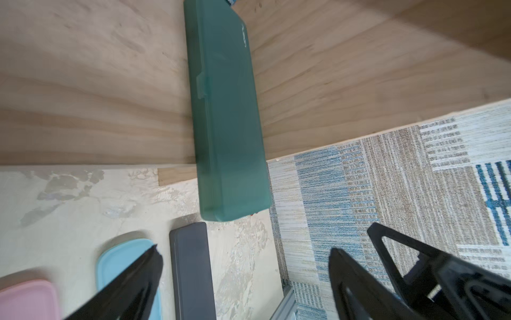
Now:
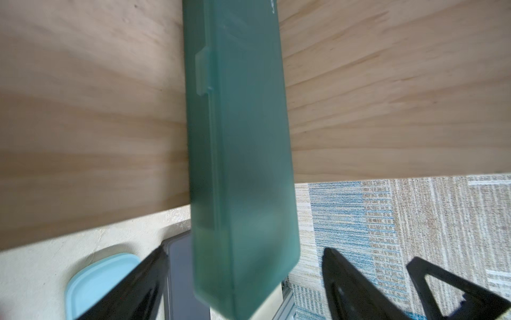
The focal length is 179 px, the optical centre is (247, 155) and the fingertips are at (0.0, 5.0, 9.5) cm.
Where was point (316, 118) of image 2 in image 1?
[278, 113]
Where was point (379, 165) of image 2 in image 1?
[318, 138]
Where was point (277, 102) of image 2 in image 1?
[251, 104]
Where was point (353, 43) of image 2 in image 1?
[296, 63]
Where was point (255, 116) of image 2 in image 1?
[234, 112]
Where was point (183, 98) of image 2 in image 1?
[189, 101]
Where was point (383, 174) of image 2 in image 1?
[322, 144]
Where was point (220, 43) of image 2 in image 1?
[210, 70]
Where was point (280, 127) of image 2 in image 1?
[252, 115]
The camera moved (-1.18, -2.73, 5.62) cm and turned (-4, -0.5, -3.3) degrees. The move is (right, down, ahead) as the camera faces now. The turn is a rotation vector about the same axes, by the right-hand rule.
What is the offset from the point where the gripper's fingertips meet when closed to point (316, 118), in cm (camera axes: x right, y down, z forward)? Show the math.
Match in image 1: (278, 113)
Lens distortion: small
Without the rotation = (278, 113) rotated by (4, 0.5, 3.3) degrees = (283, 101)
Shift in x = 283 - 316 = -33 px
Pixels from centre = 283 - 247 = 36 px
Depth = (focal length * move right - pixels from centre * move ahead) / shift = (179 * (-1.18) - 36 * 5.62) / (-33) = (-211.22 - 202.32) / (-33) = -413.54 / (-33) = 12.5 cm
Right of the camera = (x - centre x) * depth / focal length = (316 - 247) * 12.5 / 179 = 4.8 cm
Down from the camera = (y - centre y) * depth / focal length = (118 - 155) * 12.5 / 179 = -2.6 cm
From the fingertips = (right, down, depth) - fingertips = (4.8, -2.6, 12.5) - (0.0, 5.0, 9.5) = (4.8, -7.6, 3.0) cm
Would the fingertips close on that exact spot? no
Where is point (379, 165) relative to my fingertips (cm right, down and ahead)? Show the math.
Match in image 1: (318, 138)
Lens distortion: small
Without the rotation = (318, 138) rotated by (4, 0.5, 3.3) degrees = (322, 129)
Shift in x = 322 - 379 = -57 px
Pixels from centre = 322 - 247 = 75 px
Depth = (focal length * move right - pixels from centre * move ahead) / shift = (179 * (-1.18) - 75 * 5.62) / (-57) = (-211.22 - 421.5) / (-57) = -632.72 / (-57) = 11.1 cm
Right of the camera = (x - centre x) * depth / focal length = (379 - 247) * 11.1 / 179 = 8.2 cm
Down from the camera = (y - centre y) * depth / focal length = (165 - 155) * 11.1 / 179 = 0.6 cm
From the fingertips = (right, down, depth) - fingertips = (8.2, 0.6, 11.1) - (0.0, 5.0, 9.5) = (8.2, -4.4, 1.6) cm
Would the fingertips close on that exact spot? no
